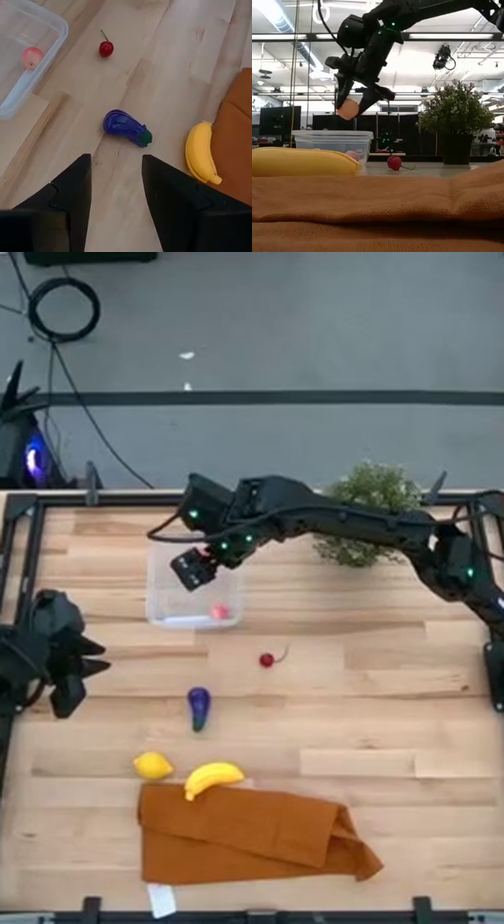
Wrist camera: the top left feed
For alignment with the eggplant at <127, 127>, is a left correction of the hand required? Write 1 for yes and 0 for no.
0
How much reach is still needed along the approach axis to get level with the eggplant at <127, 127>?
Approx. 19.9cm.
